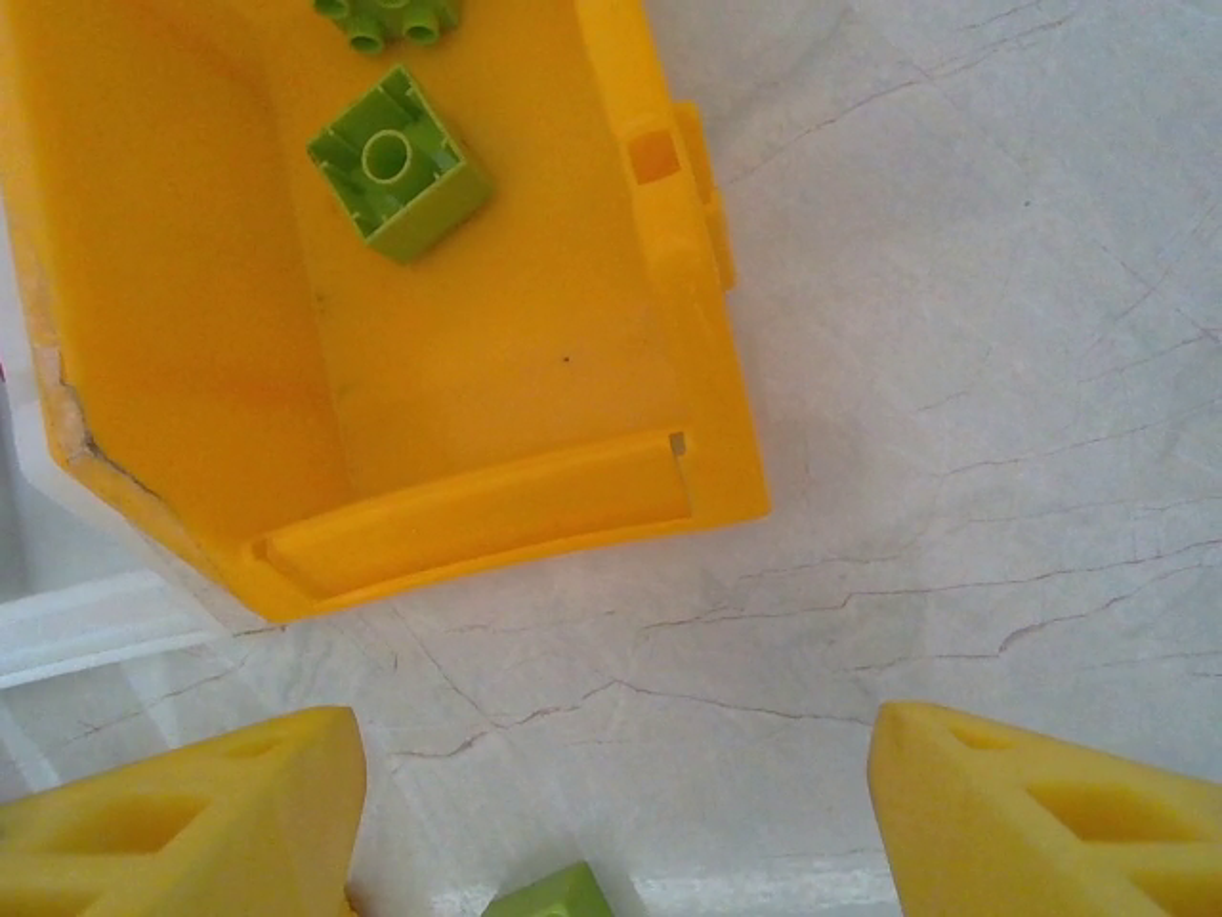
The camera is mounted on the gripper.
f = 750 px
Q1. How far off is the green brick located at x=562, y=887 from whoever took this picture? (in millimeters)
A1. 182 millimeters.

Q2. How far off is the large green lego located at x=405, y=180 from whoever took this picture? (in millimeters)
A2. 178 millimeters.

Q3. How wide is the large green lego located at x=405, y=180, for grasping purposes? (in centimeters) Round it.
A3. 3 centimeters.

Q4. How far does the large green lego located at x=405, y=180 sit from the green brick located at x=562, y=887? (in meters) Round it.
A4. 0.18 meters.

